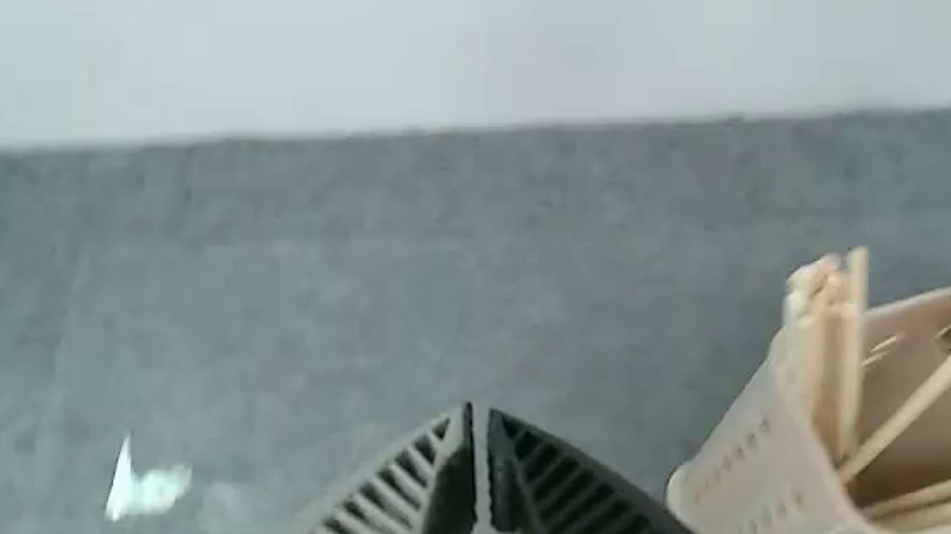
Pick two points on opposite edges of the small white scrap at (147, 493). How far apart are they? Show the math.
Actual size ≈ 3.3 cm
Edge pixels: (114, 475), (171, 506)
Size in the image = sqrt((171 - 114)^2 + (506 - 475)^2) = 65 px
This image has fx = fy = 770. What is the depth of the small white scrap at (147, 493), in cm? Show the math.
Depth = focal length * actual size / size in the image = 770 * 3.3 / 65 = 39.1 cm
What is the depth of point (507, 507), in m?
0.118
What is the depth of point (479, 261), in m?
0.453
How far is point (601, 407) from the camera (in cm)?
41.0
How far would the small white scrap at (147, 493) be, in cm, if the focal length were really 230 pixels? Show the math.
Depth = focal length * actual size / size in the image = 230 * 3.3 / 65 = 11.7 cm
